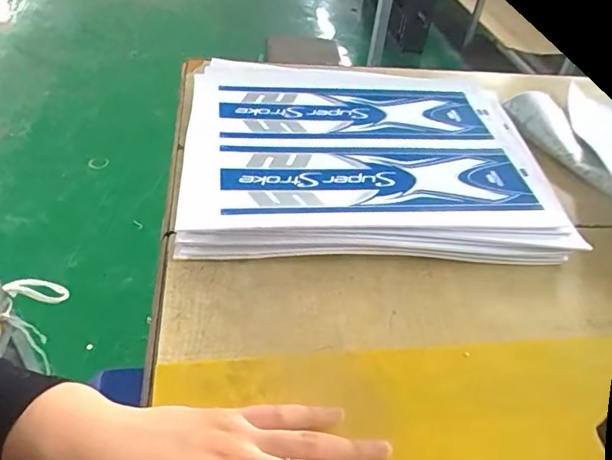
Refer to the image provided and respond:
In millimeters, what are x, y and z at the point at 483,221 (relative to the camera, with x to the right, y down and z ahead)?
(140, -7, 404)

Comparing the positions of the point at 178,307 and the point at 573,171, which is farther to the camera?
the point at 573,171

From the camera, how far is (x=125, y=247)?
5.702 feet

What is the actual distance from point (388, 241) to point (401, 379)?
108 mm

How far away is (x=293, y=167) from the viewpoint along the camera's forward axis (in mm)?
437

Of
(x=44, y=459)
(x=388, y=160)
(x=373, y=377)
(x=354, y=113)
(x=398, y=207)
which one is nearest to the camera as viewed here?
(x=44, y=459)

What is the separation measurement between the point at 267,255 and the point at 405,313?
10.9cm

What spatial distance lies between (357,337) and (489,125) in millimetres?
279

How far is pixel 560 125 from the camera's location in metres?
0.522

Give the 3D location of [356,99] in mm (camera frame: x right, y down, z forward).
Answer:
(52, -134, 523)

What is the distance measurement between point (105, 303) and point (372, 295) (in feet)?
4.612

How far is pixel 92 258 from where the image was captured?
1696 mm

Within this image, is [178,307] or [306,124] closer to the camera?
[178,307]

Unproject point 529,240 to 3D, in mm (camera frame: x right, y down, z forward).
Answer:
(173, 8, 398)

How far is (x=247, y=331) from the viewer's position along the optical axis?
0.339m

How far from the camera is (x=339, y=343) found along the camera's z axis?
1.118 feet

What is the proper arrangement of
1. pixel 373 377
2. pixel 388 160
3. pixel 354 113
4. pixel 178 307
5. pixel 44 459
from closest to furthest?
pixel 44 459 → pixel 373 377 → pixel 178 307 → pixel 388 160 → pixel 354 113

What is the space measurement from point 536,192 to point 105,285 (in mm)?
1441

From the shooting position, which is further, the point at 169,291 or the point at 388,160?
the point at 388,160

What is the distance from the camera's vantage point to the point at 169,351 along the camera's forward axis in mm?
326

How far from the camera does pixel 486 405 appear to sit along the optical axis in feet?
1.032

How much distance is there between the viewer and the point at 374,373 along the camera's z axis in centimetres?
31.9

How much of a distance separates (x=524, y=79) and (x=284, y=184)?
40.9 cm
